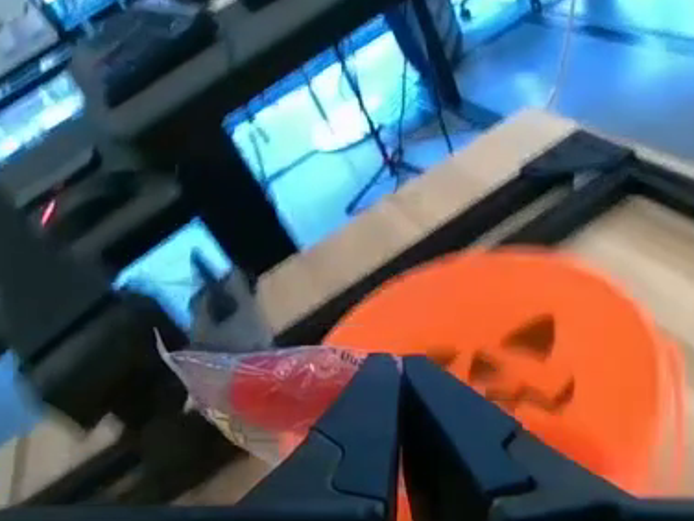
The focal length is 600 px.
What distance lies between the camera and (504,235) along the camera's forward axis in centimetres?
44.0

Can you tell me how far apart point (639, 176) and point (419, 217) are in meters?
0.18

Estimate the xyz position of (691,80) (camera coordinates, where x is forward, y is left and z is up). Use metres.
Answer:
(2.014, -1.155, 0.603)

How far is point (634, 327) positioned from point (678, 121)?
6.381ft

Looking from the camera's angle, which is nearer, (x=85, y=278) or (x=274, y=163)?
(x=85, y=278)

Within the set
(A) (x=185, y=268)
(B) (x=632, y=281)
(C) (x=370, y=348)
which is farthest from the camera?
(A) (x=185, y=268)

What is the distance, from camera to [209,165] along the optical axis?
69.6cm

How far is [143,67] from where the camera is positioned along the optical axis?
68.2cm

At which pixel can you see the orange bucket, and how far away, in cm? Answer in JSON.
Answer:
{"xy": [558, 359], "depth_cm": 29.2}

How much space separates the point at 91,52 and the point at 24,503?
602 millimetres

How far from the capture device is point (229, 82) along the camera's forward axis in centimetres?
66.6

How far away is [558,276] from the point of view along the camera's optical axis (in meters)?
0.26

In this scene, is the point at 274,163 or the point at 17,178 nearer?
the point at 17,178

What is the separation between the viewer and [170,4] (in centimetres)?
82.6

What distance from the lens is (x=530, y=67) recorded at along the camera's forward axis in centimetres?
250.8

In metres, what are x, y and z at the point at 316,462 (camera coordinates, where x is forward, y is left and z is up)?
(0.065, 0.003, -0.022)

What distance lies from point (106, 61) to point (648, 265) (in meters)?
0.66

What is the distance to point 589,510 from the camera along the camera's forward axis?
0.132ft
